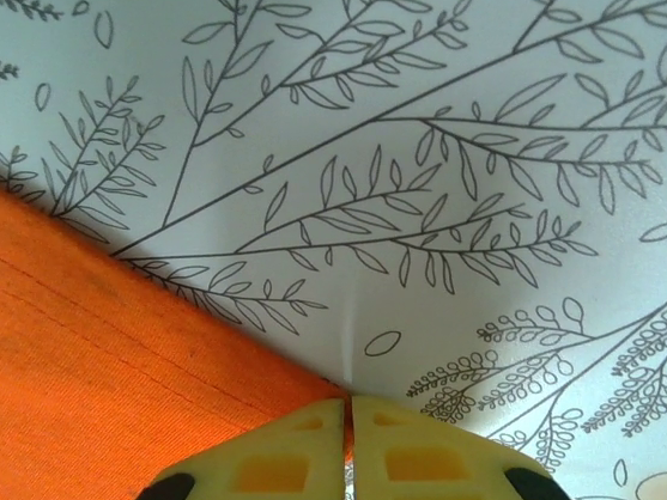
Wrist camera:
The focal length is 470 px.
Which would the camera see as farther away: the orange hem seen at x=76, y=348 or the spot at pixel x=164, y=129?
the orange hem seen at x=76, y=348
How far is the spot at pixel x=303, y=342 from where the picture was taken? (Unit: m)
~0.088 metres
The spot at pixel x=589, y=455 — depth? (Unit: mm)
~87 millimetres
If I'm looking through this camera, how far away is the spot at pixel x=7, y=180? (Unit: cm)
~8.5 centimetres
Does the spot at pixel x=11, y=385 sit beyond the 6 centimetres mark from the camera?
yep
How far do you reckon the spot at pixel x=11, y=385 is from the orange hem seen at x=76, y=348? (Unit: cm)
~2.3 centimetres
